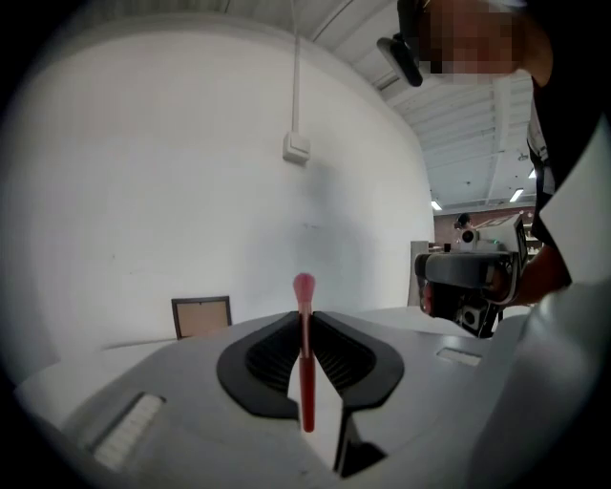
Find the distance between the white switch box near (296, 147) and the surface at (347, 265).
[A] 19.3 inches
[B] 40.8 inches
A
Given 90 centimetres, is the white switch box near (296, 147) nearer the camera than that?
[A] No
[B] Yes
B
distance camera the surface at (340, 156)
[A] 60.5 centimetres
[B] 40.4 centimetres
A
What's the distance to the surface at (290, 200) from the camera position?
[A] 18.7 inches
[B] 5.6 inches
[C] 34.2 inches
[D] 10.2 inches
A
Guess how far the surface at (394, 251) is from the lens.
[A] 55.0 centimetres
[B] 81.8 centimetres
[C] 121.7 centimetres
B
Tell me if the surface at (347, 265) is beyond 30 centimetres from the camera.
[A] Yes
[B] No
A
